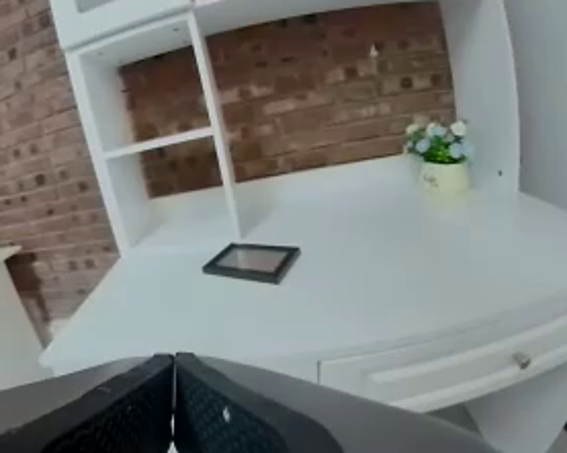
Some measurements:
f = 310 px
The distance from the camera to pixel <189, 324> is 0.43m.
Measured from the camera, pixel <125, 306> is 0.47m away.
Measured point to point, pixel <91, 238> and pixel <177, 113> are 0.55m apart.
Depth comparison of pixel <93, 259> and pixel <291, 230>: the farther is pixel <93, 259>.
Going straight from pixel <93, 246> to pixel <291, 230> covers 0.74m.
